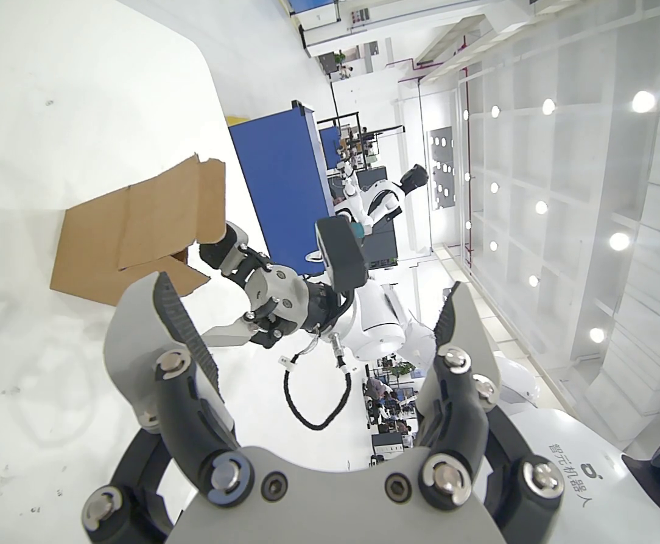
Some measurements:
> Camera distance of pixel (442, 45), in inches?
254.7 inches
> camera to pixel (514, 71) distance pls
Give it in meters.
5.022 meters
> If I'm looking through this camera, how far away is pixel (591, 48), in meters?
3.525 meters
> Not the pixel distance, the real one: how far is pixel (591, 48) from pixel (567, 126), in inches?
39.3 inches
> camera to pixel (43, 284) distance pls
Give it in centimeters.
23.9 centimeters
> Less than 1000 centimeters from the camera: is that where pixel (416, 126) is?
yep
